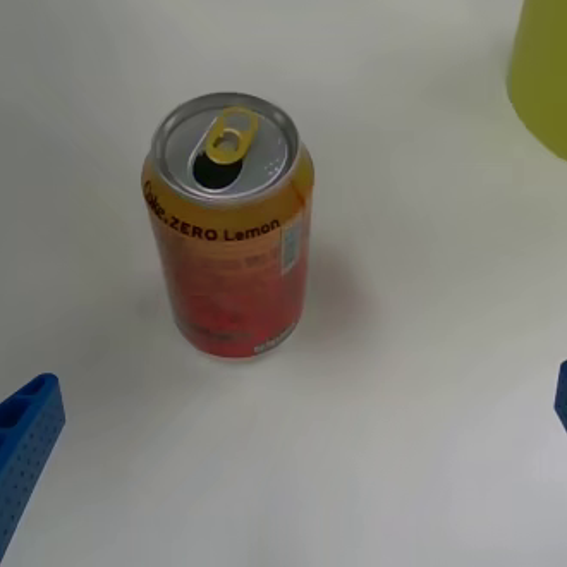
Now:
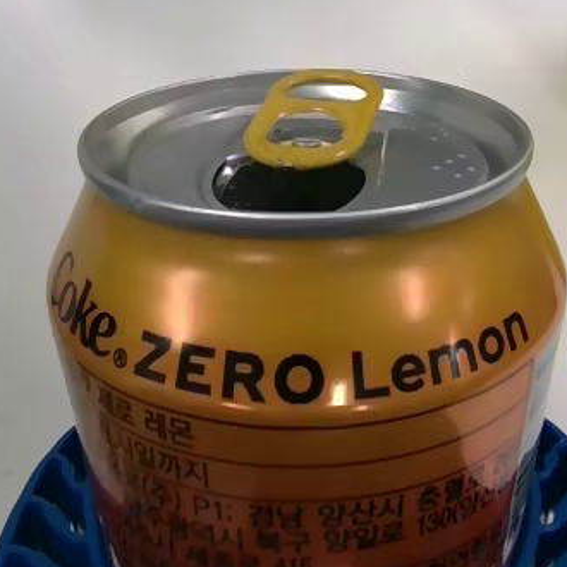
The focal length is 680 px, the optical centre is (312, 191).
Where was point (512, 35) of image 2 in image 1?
[485, 25]
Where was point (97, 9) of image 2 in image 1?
out of view
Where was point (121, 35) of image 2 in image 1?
out of view
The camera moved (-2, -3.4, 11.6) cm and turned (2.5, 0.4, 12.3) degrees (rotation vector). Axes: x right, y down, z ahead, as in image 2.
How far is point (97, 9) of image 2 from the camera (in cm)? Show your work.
Match in image 1: out of view, so can't triangulate
Depth ≈ 44.4 cm
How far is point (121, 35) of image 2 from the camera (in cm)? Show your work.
Match in image 1: out of view, so can't triangulate
Depth ≈ 42.4 cm
